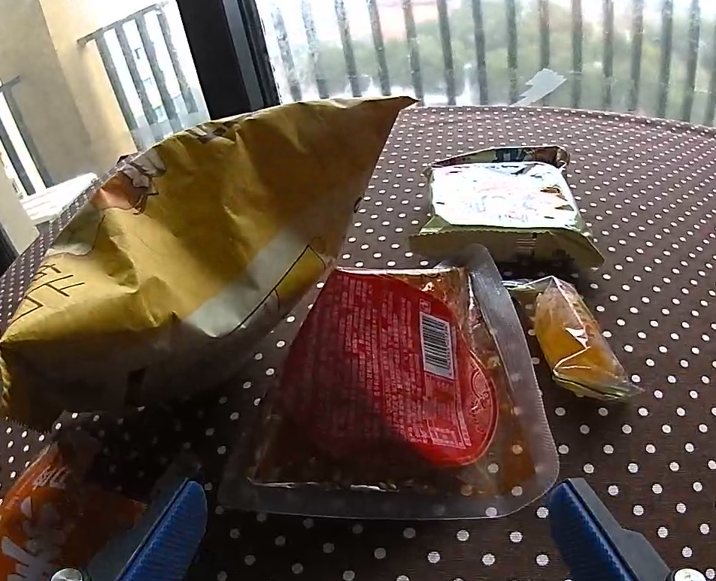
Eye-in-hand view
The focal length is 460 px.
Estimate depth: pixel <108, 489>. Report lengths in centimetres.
15.8
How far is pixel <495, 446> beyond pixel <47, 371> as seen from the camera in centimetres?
5.5
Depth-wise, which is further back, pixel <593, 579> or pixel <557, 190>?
pixel <557, 190>
